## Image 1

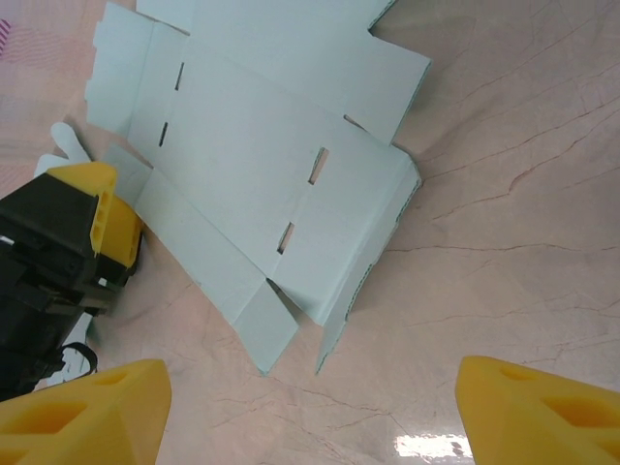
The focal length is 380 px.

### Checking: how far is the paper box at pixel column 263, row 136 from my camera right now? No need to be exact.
about 0.23 m

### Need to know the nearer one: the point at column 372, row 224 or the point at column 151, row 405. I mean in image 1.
the point at column 151, row 405

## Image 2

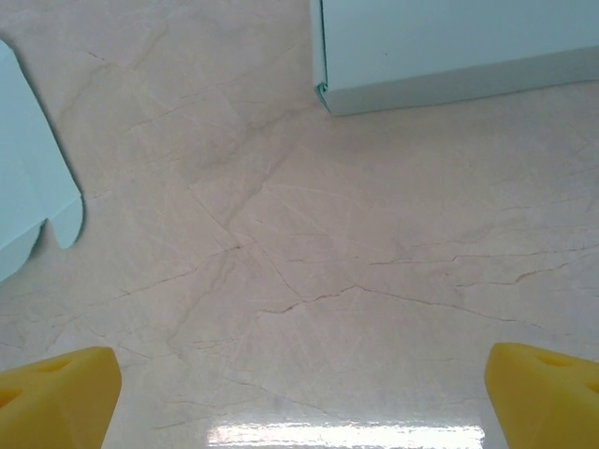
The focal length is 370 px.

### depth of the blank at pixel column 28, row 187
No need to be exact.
about 0.30 m

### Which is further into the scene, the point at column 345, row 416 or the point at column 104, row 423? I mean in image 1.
the point at column 345, row 416

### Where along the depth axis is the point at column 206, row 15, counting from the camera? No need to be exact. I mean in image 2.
about 0.27 m

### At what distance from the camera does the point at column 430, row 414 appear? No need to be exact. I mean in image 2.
about 0.21 m

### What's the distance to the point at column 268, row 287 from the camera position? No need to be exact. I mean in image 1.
about 0.22 m

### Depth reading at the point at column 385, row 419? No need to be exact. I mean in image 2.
about 0.22 m

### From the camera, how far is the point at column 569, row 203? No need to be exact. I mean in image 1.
about 0.13 m

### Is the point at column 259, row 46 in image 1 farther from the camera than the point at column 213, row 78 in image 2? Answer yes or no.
no

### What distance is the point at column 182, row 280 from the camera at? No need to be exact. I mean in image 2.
about 0.26 m

